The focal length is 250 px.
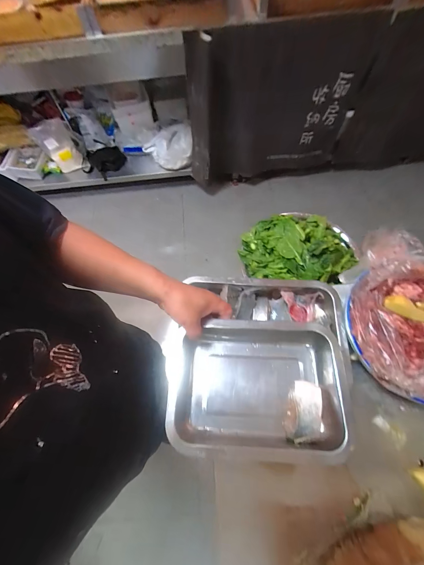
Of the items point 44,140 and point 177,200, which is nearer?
point 44,140

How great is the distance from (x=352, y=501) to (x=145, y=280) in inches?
17.95

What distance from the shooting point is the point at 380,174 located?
1.492 meters

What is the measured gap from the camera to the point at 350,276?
1.748ft

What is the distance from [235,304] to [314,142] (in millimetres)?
1280

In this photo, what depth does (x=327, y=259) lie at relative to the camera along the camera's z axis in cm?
69.3

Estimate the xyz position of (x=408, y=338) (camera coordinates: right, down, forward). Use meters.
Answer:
(0.314, 0.090, 0.397)

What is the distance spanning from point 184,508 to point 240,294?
1.036m

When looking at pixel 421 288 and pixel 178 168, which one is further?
pixel 178 168

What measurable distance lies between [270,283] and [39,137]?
1.475 meters

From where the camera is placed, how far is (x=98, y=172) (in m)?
1.477

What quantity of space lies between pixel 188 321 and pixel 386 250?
1.285 feet

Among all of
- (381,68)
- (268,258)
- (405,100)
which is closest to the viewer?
(268,258)

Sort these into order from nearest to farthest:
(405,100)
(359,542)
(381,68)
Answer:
(359,542)
(381,68)
(405,100)

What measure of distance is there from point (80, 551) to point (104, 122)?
6.623 ft

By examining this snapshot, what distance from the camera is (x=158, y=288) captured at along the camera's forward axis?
0.376 metres

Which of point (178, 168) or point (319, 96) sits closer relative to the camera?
point (319, 96)

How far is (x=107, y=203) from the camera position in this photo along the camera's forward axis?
1570 millimetres

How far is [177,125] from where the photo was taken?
4.548ft

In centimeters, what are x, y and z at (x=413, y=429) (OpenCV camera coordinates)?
(33.0, 24.0, 40.7)

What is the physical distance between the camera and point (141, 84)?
4.315 feet

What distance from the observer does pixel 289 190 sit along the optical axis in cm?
172.8

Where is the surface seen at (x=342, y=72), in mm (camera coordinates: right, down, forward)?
(488, -784, 929)
